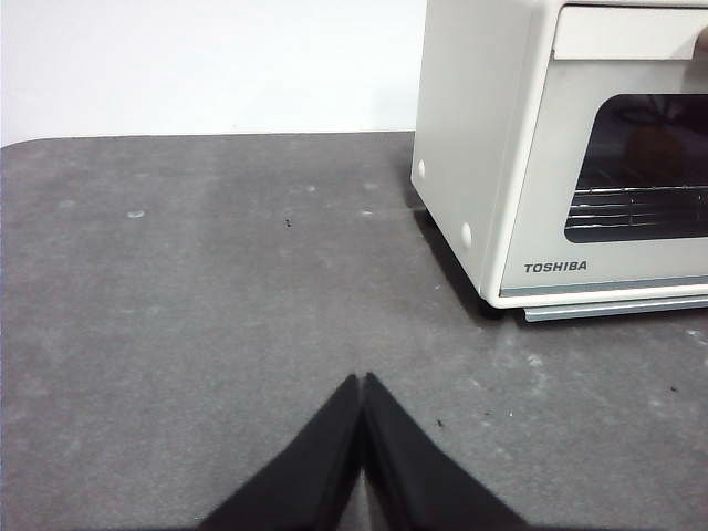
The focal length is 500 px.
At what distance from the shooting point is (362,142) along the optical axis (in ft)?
2.29

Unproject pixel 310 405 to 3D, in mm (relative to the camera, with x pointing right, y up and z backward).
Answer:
(-30, -79, -285)

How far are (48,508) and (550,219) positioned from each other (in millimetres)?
296

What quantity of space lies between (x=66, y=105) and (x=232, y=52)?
0.23 m

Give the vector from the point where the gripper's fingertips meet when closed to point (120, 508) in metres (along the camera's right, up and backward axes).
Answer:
(-0.112, -0.081, -0.107)

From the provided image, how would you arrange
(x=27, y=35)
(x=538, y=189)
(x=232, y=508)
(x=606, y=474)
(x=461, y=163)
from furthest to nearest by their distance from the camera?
(x=27, y=35) > (x=461, y=163) > (x=538, y=189) > (x=606, y=474) > (x=232, y=508)

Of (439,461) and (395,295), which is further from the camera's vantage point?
(395,295)

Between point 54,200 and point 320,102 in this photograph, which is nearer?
point 54,200

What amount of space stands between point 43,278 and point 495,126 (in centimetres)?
34.9

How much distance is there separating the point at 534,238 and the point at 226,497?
218mm

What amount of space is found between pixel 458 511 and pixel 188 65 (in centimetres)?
69.6

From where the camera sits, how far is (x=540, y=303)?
327 millimetres

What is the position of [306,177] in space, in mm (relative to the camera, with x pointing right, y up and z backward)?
(-64, 102, -579)

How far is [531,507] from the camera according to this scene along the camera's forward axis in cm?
23.5

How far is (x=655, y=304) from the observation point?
0.34 meters

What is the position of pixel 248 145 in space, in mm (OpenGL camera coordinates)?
(-152, 161, -672)

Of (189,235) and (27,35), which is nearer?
(189,235)

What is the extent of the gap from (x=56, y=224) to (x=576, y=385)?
1.497 feet

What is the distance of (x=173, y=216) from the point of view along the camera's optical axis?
486 millimetres

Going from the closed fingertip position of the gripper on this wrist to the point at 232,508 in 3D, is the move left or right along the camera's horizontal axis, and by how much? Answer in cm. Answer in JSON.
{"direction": "left", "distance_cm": 1.9}

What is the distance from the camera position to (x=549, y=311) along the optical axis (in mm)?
333

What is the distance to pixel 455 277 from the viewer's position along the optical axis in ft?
1.33

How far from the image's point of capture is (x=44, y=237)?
1.462 feet

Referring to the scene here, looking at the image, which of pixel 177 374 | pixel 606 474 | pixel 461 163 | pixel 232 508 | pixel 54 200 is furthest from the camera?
pixel 54 200

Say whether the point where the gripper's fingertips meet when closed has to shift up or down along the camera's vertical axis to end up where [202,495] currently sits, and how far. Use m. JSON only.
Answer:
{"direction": "down", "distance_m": 0.078}

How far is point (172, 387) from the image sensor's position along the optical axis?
0.29 meters

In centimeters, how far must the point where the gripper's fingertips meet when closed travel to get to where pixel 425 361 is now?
20.2
